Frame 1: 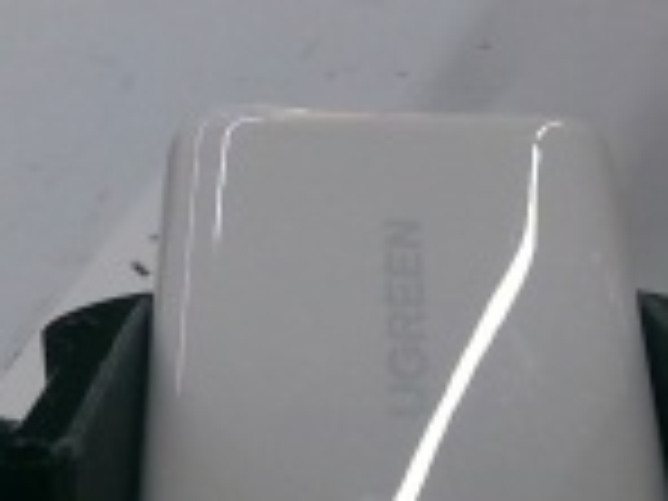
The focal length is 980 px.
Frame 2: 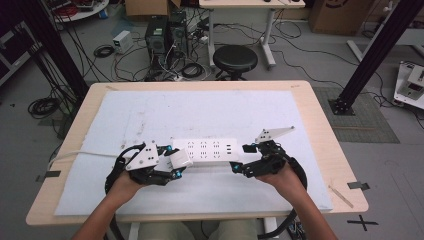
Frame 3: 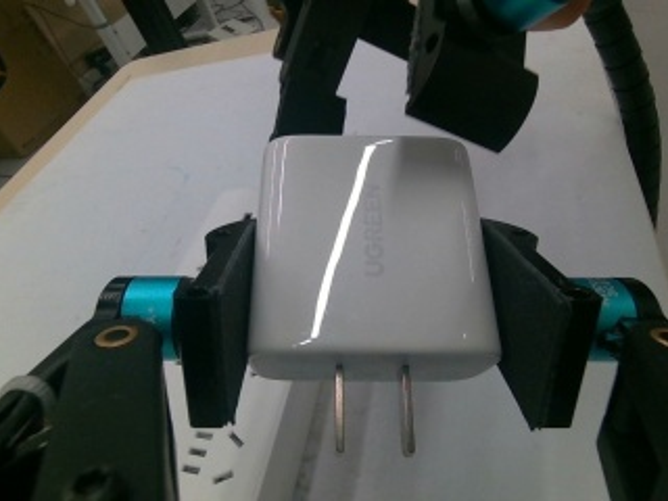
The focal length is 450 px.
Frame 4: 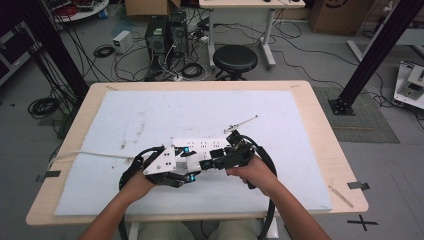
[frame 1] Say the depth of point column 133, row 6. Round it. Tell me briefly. 0.47 m or so.
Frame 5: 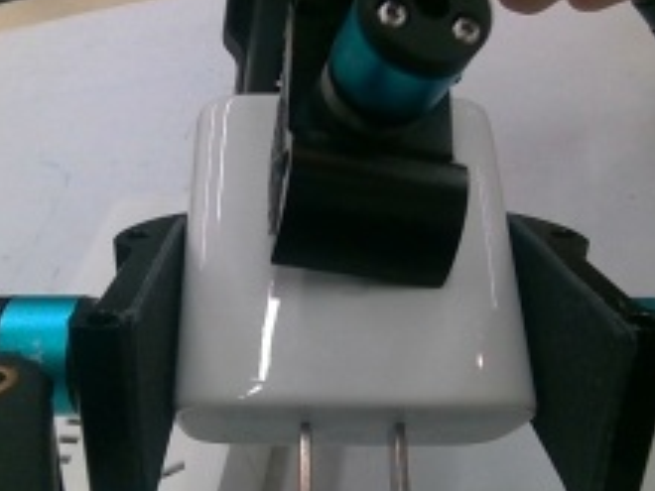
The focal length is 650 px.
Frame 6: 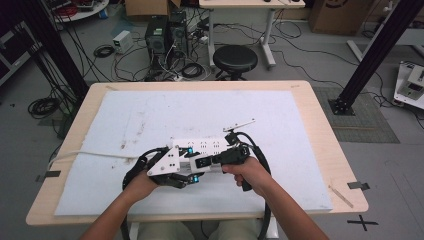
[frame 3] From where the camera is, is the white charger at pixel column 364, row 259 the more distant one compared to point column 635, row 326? yes
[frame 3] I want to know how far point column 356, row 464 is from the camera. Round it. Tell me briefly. Estimated at 0.18 m.
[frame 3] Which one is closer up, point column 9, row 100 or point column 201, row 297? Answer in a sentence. It looks like point column 201, row 297 is nearer.
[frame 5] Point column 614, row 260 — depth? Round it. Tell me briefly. Close to 0.23 m.
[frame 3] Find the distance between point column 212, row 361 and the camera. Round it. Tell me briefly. Depth: 0.08 m.
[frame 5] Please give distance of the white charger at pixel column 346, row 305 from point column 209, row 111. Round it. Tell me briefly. Somewhere around 0.05 m.
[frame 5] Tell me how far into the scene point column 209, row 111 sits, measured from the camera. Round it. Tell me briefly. Around 0.12 m.
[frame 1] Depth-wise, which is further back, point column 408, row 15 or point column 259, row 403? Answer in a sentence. I'd go with point column 408, row 15.
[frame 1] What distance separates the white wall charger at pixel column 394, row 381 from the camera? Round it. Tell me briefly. Somewhere near 0.10 m.
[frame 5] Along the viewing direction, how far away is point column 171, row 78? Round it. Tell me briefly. 0.42 m, roughly.
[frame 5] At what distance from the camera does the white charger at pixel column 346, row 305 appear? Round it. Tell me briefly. Depth: 0.09 m.
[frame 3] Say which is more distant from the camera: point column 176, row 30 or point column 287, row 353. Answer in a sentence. It would be point column 176, row 30.
